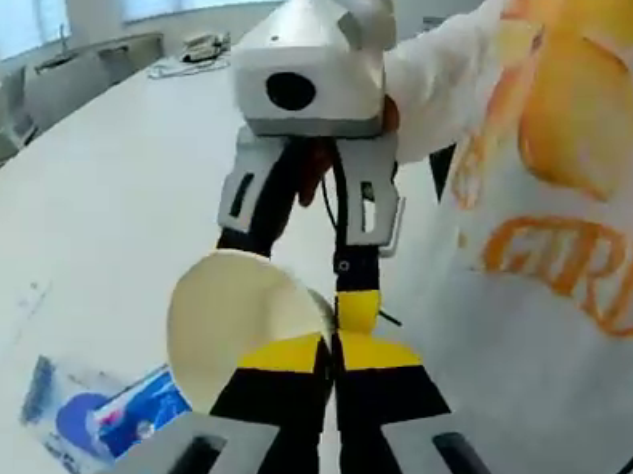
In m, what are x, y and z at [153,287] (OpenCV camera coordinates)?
(-0.219, 0.074, 0.416)

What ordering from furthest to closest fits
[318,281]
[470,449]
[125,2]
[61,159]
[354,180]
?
[125,2] > [61,159] > [318,281] > [354,180] > [470,449]

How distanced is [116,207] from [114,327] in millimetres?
267

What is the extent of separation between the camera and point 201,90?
98.3 centimetres

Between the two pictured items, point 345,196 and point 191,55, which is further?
point 191,55

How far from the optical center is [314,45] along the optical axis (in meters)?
0.119

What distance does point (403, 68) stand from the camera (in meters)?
0.212

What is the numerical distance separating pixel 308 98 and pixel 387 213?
0.220 feet

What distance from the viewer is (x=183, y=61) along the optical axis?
1299mm

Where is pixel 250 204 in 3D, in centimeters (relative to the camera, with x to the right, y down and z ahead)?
(-3.6, -1.7, 18.1)

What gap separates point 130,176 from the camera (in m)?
0.617

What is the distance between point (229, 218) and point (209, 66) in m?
1.282

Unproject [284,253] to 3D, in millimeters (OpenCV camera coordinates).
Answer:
(-44, 23, 464)

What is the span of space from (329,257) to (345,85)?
1.104ft

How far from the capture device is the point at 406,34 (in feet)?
6.073

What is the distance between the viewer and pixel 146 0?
185.6 centimetres

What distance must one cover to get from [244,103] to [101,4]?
302.2cm

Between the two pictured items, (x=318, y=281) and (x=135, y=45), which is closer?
(x=318, y=281)

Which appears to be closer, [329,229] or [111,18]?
[329,229]

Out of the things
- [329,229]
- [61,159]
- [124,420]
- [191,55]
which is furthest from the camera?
[191,55]

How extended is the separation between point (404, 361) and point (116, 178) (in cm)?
69.7

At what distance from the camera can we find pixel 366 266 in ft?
0.536

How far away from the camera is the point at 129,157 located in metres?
0.675
